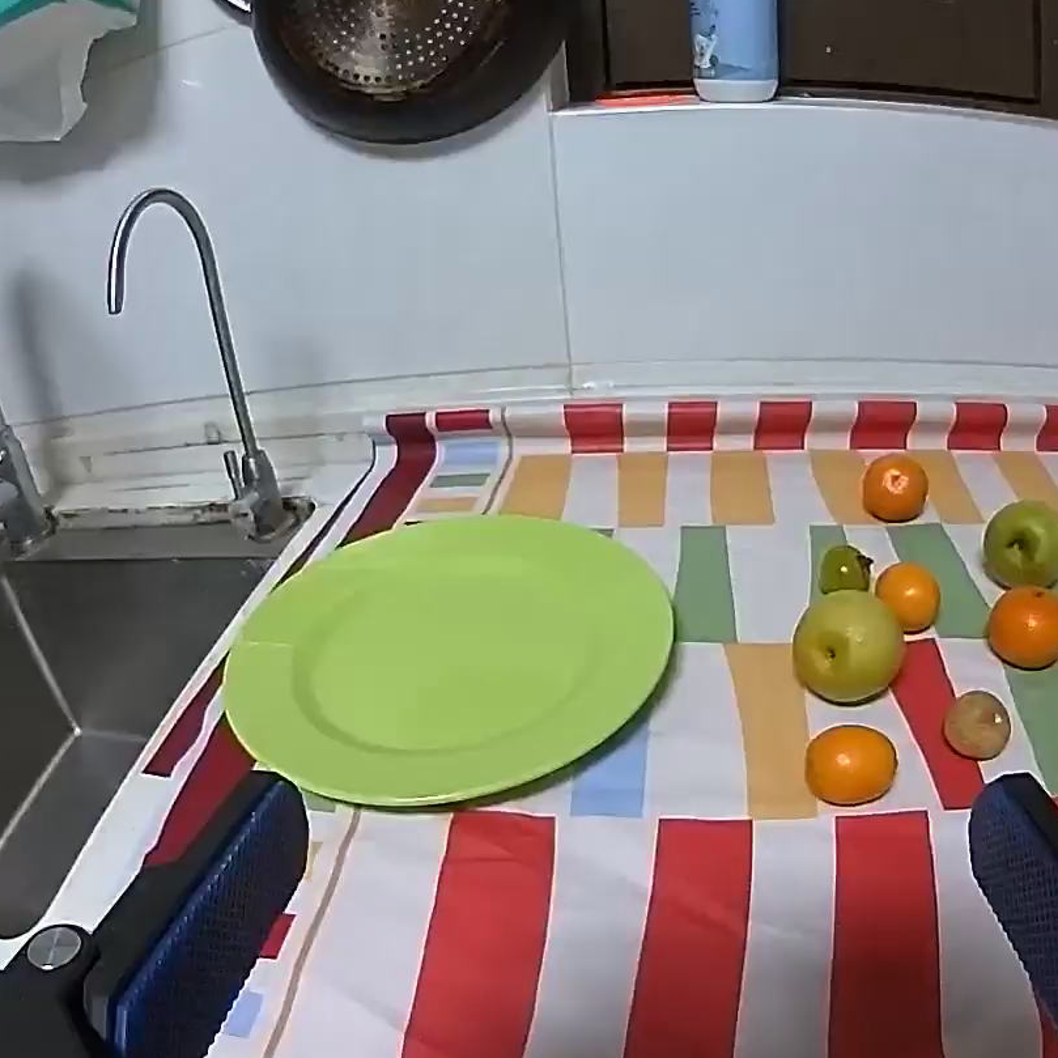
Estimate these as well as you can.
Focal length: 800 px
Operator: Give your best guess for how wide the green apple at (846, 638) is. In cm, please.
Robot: 4.8
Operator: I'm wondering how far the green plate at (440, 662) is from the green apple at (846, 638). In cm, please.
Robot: 19.2
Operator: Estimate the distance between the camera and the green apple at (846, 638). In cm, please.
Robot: 32.9
